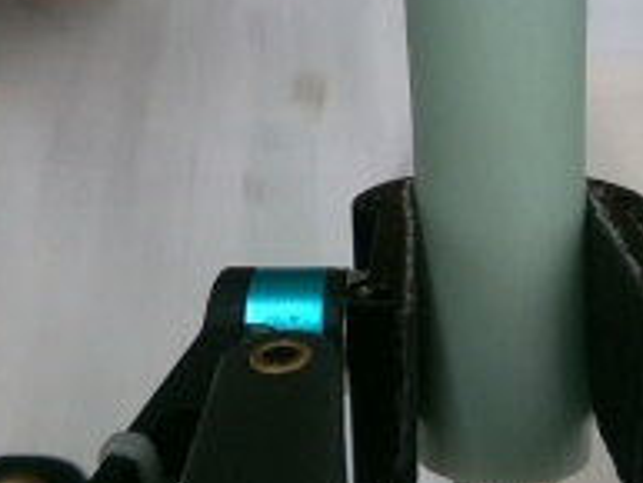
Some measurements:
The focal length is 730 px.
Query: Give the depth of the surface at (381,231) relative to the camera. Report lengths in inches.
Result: Close to 3.5in.
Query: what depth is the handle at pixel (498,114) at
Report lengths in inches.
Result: 3.3in, roughly.
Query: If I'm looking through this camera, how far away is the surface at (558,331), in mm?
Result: The surface at (558,331) sits about 88mm away.
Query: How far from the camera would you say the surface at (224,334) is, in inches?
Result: It's roughly 3.1in from the lens.
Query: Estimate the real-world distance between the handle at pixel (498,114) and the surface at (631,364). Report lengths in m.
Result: Roughly 0.032m in a straight line.
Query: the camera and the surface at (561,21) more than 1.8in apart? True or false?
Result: True
